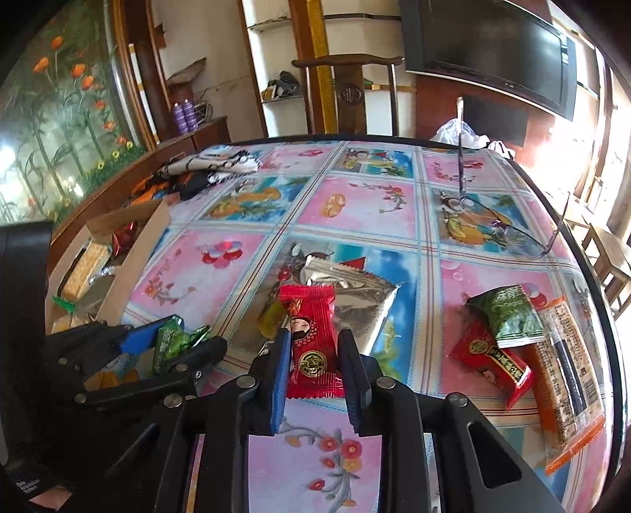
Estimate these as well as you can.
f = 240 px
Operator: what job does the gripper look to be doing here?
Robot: picking up wrapped snacks
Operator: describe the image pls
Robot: A black two-jaw gripper reaches toward wrapped sweets and snacks on a table with a colorful patterned cover, with an open cardboard box at the left and a wall-mounted TV in the background.
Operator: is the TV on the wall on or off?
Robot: looks off, screen is dark
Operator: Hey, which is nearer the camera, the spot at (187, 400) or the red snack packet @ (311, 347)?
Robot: spot at (187, 400)
